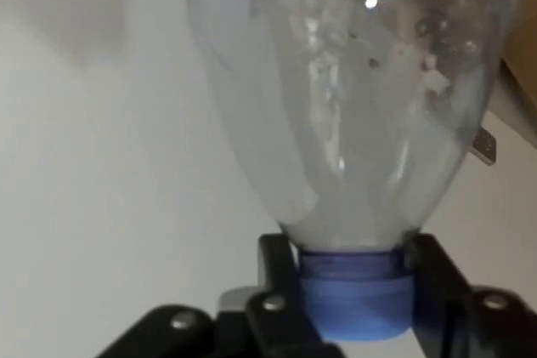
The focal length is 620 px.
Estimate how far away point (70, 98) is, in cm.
22.7
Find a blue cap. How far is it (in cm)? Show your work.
Pixel: (356, 283)
Edge pixels: (357, 253), (357, 340)
Size in pixels = 340 - 253 = 87 px
Physical size ~ 2.1 cm
Distance = focal length * physical size / size in pixels = 620 * 2.1 / 87 = 15.0 cm
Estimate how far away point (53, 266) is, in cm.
20.2
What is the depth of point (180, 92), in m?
0.259
